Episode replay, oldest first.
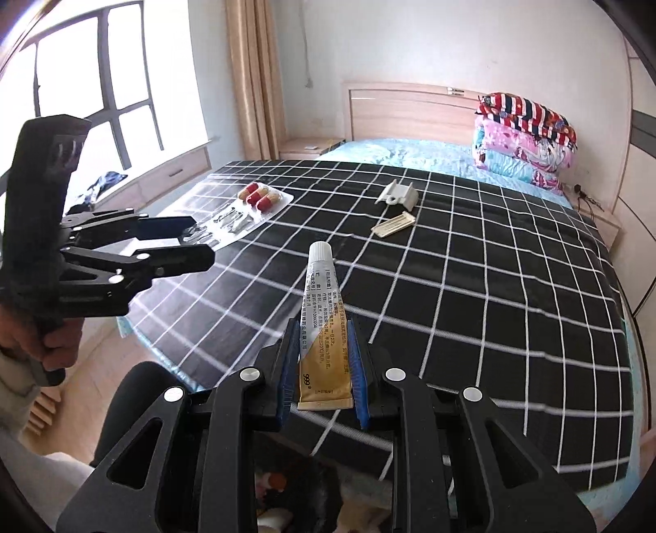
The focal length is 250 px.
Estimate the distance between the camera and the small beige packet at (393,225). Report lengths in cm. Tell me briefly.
The depth is 31 centimetres.
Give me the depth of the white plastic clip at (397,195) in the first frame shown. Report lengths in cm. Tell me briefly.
It's 34 centimetres away.
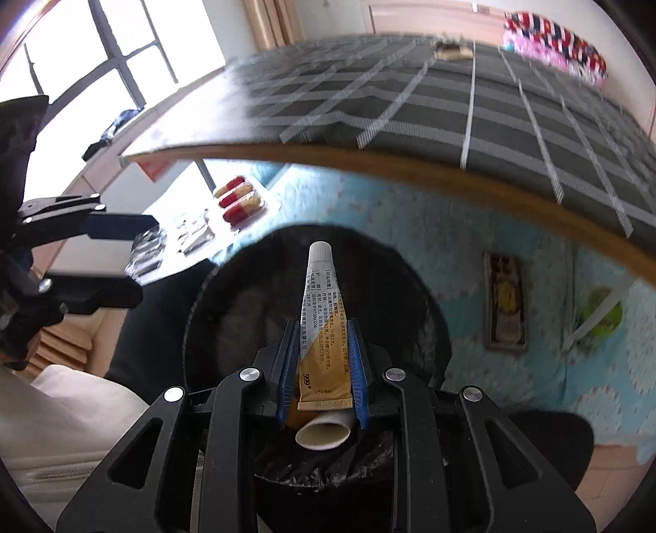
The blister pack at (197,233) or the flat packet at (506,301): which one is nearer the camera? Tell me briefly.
I'd say the blister pack.
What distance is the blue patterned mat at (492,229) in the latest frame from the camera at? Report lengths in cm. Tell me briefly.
Looks like 36 centimetres.
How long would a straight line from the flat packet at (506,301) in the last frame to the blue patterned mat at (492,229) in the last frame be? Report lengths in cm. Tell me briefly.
Best guess: 13 centimetres.
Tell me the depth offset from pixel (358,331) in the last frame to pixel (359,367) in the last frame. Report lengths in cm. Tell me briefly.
Estimated -2 centimetres.
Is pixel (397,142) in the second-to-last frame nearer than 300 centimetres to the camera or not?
yep
